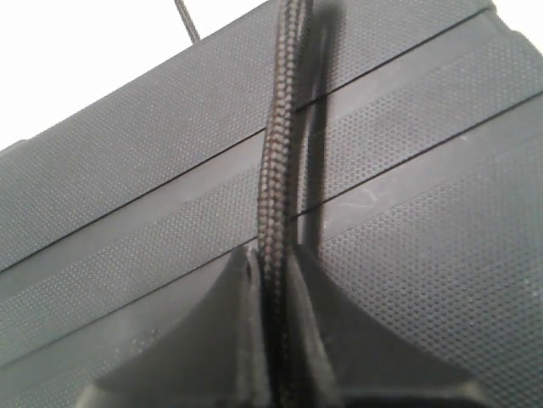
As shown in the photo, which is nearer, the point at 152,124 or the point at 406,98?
the point at 406,98

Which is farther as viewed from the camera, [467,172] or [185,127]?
[185,127]

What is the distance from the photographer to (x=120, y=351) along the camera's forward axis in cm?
14.6

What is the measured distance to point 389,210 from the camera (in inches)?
5.29

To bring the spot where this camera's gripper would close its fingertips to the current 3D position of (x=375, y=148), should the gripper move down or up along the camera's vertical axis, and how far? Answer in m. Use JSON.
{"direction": "up", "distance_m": 0.044}

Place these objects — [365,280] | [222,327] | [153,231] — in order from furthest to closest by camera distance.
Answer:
1. [153,231]
2. [365,280]
3. [222,327]

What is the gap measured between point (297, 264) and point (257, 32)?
111 mm

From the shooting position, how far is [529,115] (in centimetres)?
13.1

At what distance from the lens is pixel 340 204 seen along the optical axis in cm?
13.9

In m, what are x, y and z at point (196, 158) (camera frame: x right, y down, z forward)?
(-0.029, -0.010, 0.163)

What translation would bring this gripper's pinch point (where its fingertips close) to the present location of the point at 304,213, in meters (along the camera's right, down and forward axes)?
(0.010, -0.022, 0.022)

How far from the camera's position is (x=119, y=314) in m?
0.151

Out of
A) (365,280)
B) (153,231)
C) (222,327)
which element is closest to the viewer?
(222,327)

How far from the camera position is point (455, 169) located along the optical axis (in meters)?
0.132

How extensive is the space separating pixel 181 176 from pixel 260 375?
0.370ft

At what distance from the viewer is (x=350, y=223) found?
0.448 feet

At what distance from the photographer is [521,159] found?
0.420ft

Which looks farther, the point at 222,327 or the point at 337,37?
the point at 337,37

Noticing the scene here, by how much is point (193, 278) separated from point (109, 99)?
3.62 inches

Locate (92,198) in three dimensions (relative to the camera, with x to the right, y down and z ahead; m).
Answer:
(-0.072, 0.005, 0.171)

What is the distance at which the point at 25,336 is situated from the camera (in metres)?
0.159

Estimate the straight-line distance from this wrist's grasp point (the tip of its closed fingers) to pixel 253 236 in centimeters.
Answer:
3.0

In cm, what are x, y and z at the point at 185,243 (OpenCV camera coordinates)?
(-3.1, 2.1, 15.2)

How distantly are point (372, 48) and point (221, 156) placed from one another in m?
0.069

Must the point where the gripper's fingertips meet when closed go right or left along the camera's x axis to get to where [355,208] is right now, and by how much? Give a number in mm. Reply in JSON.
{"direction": "right", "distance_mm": 26}

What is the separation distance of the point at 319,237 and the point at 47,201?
0.384 ft

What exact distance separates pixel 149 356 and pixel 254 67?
0.128 m
